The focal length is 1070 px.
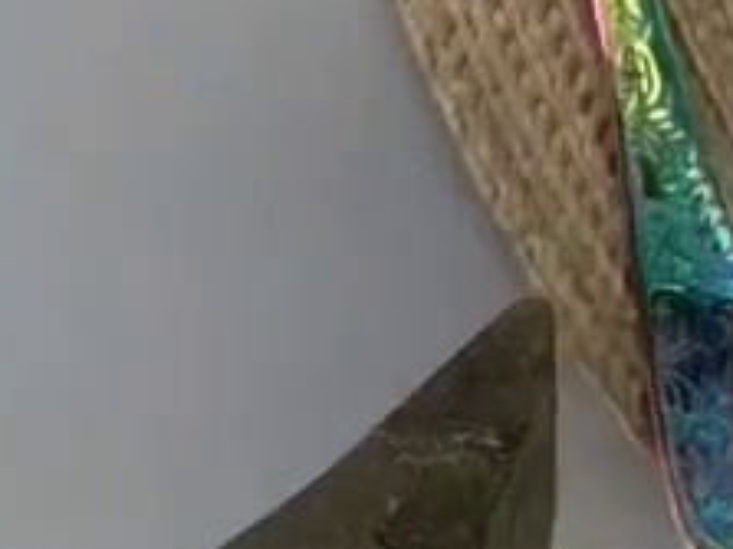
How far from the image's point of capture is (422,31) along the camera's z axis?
105mm

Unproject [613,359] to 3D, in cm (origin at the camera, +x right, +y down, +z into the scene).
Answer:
(2.6, 0.9, 11.1)

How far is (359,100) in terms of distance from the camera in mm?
107

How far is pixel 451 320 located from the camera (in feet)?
0.364

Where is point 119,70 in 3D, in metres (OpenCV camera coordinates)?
(-0.023, -0.020, 0.107)

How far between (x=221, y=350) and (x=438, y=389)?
0.035m

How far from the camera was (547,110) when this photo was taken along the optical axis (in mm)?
106

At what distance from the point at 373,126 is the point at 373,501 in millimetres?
49

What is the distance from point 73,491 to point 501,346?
0.163 ft

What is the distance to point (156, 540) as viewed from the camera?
0.384 feet

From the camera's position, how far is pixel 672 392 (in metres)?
0.110

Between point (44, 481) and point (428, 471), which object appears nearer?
point (428, 471)

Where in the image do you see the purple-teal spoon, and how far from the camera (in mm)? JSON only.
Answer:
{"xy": [622, 67], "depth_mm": 103}

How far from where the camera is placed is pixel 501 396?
0.268 ft

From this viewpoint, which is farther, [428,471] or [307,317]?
[307,317]

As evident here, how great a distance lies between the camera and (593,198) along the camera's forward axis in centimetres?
10.7
